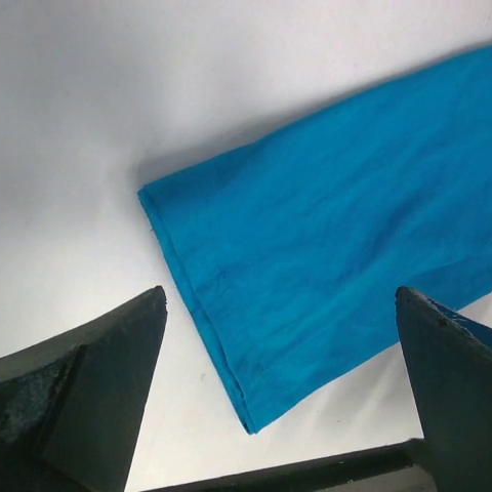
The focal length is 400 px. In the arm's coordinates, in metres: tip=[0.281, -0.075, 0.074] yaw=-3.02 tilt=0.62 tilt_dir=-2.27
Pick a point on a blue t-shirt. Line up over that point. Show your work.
Blue t-shirt: pixel (382, 215)
Spot straight below the gripper: (223, 236)
Gap right in the picture: about 0.104 m
Gap up in the picture: about -0.011 m (measured in the arm's xy plane; from this camera angle, the point appears above the landing spot)
Picture right, in the arm's axes = (cos(yaw), sin(yaw)) = (cos(-3.02), sin(-3.02)) = (-0.993, -0.121)
Picture up, in the arm's axes = (-sin(yaw), cos(yaw)) = (0.121, -0.993)
Move = gap right * picture right + gap up * picture up = 0.104 * (-0.993, -0.121) + (-0.011) * (0.121, -0.993) = (-0.105, -0.002) m
Target = tip + move = (0.281, -0.075) + (-0.105, -0.002) = (0.176, -0.077) m
Length of the move = sqrt((-0.105)^2 + (-0.002)^2) = 0.105 m
Lined up before moving (within 0.02 m)? 0.105 >= 0.02, so no
